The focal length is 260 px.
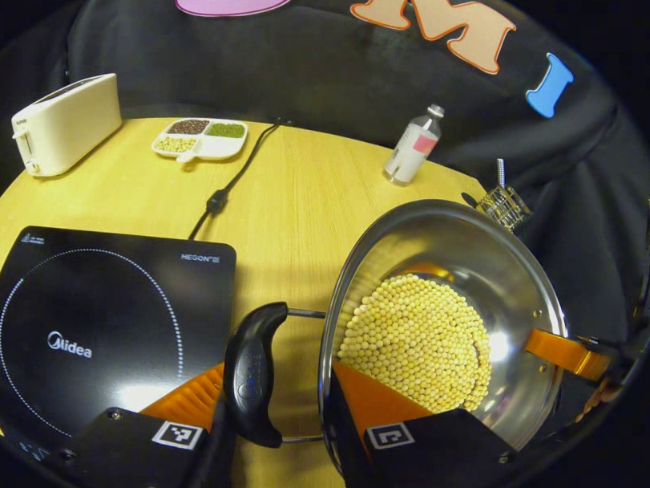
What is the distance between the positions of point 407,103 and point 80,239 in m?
0.638

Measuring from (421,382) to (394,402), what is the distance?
108mm

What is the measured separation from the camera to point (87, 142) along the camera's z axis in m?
0.274

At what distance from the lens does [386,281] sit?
0.695 feet

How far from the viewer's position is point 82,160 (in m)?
0.282

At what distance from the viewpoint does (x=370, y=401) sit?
0.290 ft

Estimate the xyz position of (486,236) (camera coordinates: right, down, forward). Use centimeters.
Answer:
(14.7, -0.9, 20.0)

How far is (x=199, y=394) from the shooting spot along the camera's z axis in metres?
0.085

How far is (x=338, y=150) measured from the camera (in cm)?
50.3

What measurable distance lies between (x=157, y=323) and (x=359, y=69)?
593 millimetres

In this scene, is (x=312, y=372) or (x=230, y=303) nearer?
(x=230, y=303)

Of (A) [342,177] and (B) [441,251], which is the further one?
(A) [342,177]

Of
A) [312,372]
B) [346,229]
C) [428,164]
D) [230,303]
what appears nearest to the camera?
[230,303]

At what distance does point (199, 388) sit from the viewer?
8.9cm

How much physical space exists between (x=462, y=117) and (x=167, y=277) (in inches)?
25.86

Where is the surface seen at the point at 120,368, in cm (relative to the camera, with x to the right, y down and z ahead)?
(-14.3, 10.1, 11.9)

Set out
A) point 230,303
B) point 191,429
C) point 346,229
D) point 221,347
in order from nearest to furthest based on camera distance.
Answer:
1. point 191,429
2. point 221,347
3. point 230,303
4. point 346,229

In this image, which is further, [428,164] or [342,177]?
[428,164]

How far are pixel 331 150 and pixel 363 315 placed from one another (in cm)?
41.4

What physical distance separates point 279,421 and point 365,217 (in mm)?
321

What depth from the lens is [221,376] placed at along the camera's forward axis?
0.103 meters

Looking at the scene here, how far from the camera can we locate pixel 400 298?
8.21 inches

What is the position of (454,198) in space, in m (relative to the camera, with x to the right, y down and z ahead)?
(0.302, -0.119, 0.533)
